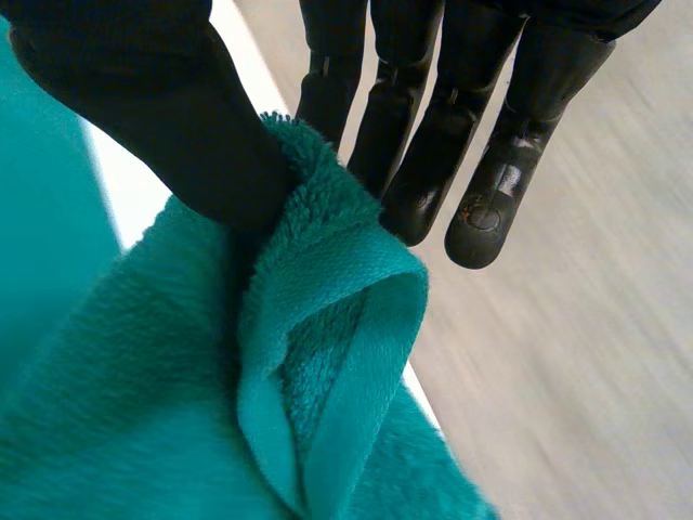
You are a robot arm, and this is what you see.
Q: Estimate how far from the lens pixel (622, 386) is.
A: 50.5 cm
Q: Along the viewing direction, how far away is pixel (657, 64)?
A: 52.3 cm
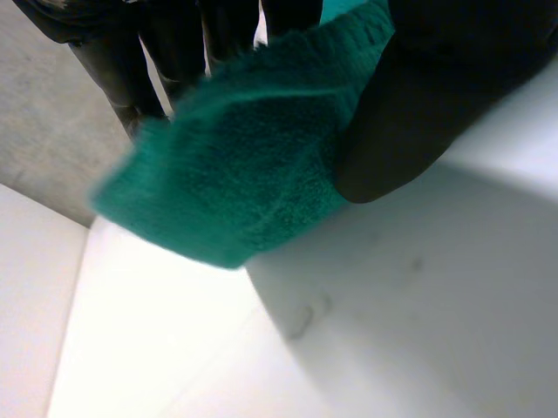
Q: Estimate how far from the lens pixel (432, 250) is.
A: 12.5 cm
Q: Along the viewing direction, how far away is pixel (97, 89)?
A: 57.4 cm
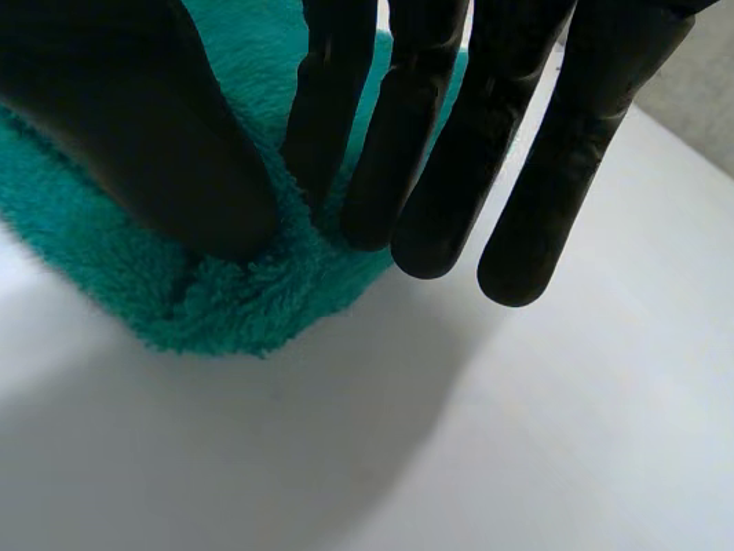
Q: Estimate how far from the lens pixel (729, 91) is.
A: 55.1 cm
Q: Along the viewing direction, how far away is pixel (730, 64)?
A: 54.4 cm
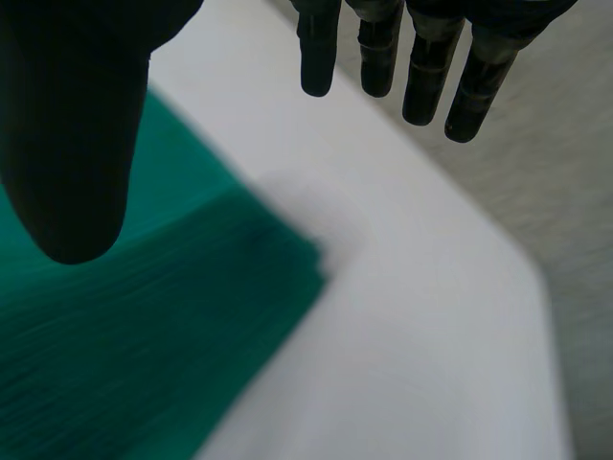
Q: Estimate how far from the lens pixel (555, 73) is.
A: 48.6 cm
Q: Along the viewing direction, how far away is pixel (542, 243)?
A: 58.0 cm
